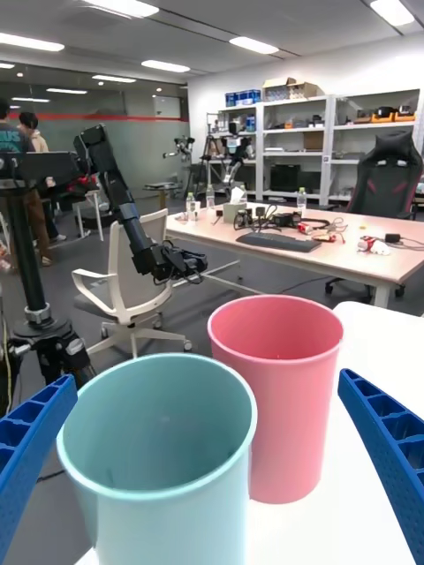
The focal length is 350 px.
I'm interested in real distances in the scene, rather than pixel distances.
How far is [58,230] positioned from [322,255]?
4978 mm

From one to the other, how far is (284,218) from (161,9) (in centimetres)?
409.0

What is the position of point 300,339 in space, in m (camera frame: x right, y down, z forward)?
(0.126, 0.076, 0.484)

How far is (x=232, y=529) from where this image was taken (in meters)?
0.28

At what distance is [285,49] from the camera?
6.17 metres

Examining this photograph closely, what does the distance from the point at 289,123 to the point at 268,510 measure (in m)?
7.45

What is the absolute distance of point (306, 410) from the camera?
1.237 ft

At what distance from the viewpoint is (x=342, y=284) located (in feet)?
10.41

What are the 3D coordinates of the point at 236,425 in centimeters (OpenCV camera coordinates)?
(2.5, 13.6, 33.5)

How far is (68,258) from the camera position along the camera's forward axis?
4430 mm

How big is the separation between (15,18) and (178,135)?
3652mm

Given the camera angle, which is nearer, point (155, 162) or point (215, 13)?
point (215, 13)

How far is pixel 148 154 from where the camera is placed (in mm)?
7499

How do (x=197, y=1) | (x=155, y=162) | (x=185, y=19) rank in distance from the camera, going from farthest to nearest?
(x=155, y=162) > (x=185, y=19) > (x=197, y=1)

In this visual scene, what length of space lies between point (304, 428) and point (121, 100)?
7.91 metres

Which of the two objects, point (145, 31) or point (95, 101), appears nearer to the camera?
point (145, 31)

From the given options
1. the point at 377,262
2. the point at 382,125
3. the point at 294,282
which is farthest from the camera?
the point at 382,125

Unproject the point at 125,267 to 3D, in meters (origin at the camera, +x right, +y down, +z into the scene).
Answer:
(-0.446, -0.090, 1.837)

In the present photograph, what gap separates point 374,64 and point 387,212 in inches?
174.94

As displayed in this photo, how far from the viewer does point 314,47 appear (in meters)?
6.03

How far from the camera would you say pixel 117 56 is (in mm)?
6414

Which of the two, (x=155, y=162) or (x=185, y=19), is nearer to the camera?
(x=185, y=19)

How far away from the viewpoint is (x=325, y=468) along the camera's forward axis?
0.48m
